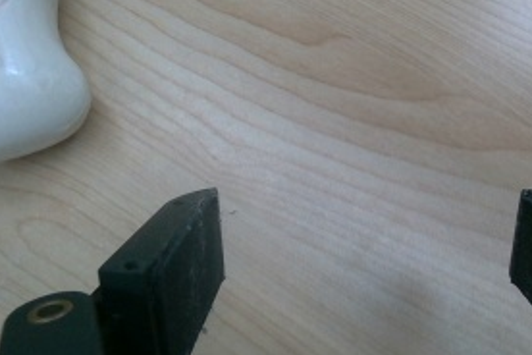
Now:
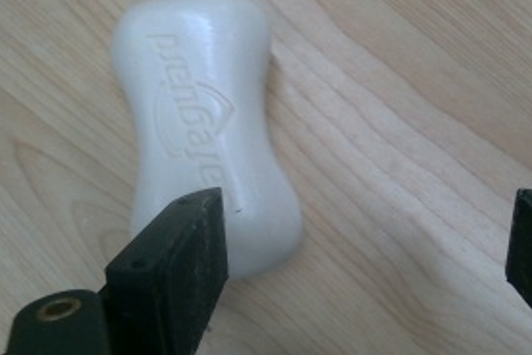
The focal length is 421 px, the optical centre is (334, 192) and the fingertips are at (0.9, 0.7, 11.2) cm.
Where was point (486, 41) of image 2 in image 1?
out of view
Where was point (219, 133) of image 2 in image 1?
out of view
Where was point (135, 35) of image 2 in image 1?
out of view
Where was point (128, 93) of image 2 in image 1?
out of view
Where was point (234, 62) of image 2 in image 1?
out of view
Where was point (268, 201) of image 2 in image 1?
[41, 64]
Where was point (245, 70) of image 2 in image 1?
out of view
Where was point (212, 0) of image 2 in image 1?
out of view
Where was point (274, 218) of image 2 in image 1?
[48, 77]
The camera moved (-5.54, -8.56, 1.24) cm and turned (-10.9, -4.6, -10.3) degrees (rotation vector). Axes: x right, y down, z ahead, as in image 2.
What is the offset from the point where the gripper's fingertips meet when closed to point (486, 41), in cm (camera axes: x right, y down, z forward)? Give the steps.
Same point in image 1: out of view, so can't triangulate
Depth: about 15.4 cm
Right of the camera = (x - centre x) * depth / focal length = (486 - 334) * 15.4 / 421 = 5.6 cm
Down from the camera = (y - centre y) * depth / focal length = (41 - 192) * 15.4 / 421 = -5.5 cm
Offset = (right, down, depth) - fingertips = (5.6, -5.5, 15.4) - (0.9, 0.7, 11.2) = (4.7, -6.2, 4.2) cm
If I closed now, would that point be between the fingertips? no
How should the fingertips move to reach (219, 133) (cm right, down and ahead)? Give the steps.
Same point in image 1: out of view, so can't triangulate
Depth: about 11.7 cm
Right of the camera = (x - centre x) * depth / focal length = (219 - 334) * 11.7 / 421 = -3.2 cm
Down from the camera = (y - centre y) * depth / focal length = (133 - 192) * 11.7 / 421 = -1.6 cm
Offset = (right, down, depth) - fingertips = (-3.2, -1.6, 11.7) - (0.9, 0.7, 11.2) = (-4.1, -2.3, 0.5) cm
If I closed now, would that point be between the fingertips? no
